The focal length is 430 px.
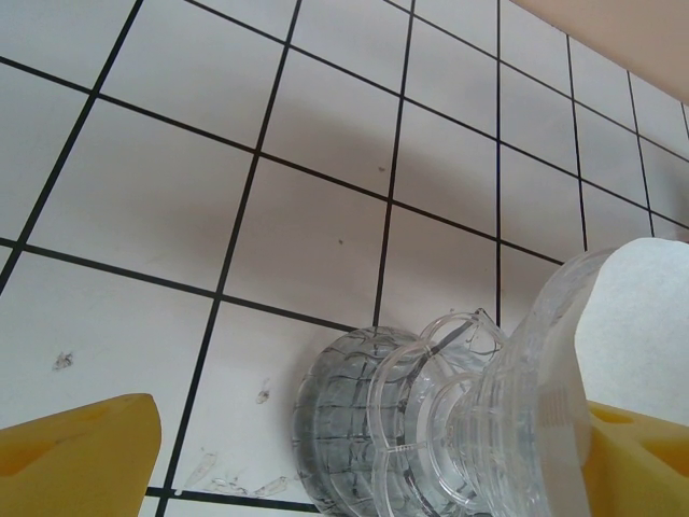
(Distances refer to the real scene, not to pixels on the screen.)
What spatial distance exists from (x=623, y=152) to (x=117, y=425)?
534 mm

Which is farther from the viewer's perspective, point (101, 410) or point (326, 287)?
point (326, 287)

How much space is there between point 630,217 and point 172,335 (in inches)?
17.19

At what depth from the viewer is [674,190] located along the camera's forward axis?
1.555 feet

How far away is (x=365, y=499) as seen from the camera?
0.701ft

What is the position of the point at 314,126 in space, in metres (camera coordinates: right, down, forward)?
(-0.020, -0.096, 0.305)

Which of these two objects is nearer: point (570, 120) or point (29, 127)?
point (29, 127)

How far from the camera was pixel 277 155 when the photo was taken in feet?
0.937

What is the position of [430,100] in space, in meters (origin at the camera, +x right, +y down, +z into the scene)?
(0.075, -0.136, 0.361)

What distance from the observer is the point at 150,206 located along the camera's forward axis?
0.242 m

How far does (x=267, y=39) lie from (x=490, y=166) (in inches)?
8.15

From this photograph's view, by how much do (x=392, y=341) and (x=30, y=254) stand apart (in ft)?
0.656

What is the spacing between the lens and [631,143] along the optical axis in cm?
46.8

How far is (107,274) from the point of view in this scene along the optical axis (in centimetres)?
22.3

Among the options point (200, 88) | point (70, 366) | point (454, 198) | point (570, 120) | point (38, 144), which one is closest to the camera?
point (70, 366)

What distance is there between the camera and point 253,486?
0.219m

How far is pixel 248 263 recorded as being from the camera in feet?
0.836
